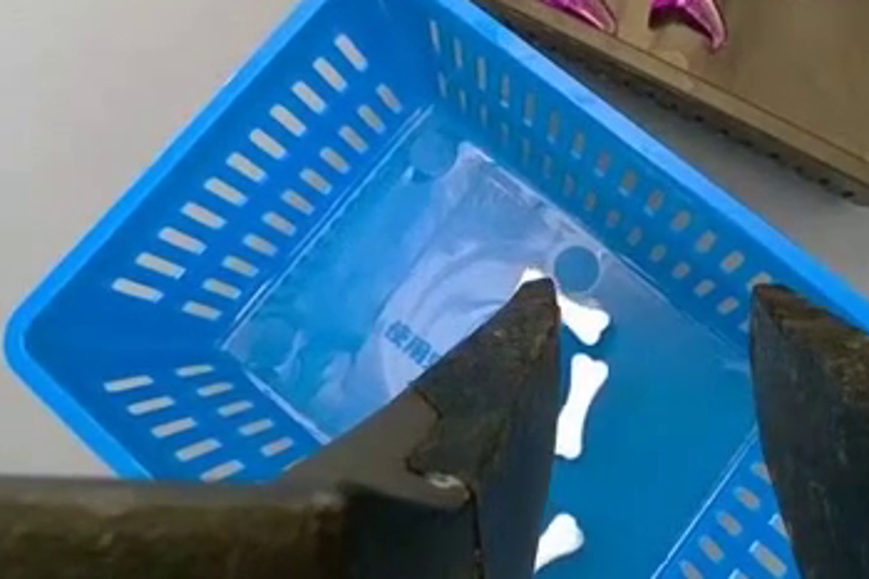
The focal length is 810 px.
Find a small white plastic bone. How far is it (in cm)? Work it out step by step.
Pixel: (589, 371)
Opposite edges: (568, 459), (591, 360)
Size in pixels = √((591 - 568)² + (459 - 360)²) = 102 px
Physical size ≈ 2.5 cm
Depth = focal length × physical size / size in pixels = 810 × 2.5 / 102 = 19.9 cm
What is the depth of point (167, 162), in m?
0.165
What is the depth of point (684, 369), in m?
0.206
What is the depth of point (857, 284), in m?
0.212
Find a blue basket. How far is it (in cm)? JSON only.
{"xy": [232, 324], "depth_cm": 20.8}
